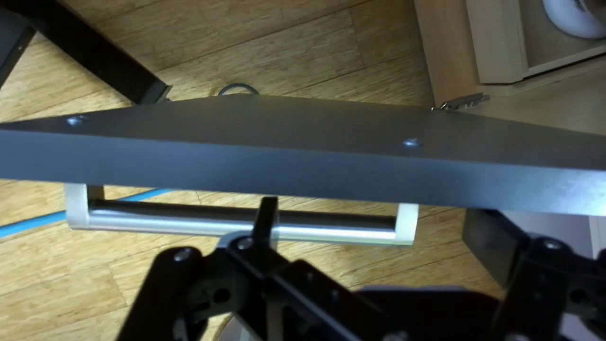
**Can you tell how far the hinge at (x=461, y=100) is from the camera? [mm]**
I'd estimate 633 millimeters.

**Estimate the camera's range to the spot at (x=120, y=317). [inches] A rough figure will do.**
I'd estimate 38 inches.

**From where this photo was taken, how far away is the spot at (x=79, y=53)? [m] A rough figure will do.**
About 0.70 meters.

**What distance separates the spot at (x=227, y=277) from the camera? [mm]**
Close to 112 millimeters.

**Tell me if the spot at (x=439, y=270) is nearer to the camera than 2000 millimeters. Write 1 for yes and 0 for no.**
1

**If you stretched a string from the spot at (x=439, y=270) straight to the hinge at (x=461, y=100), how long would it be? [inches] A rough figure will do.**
Around 21 inches.

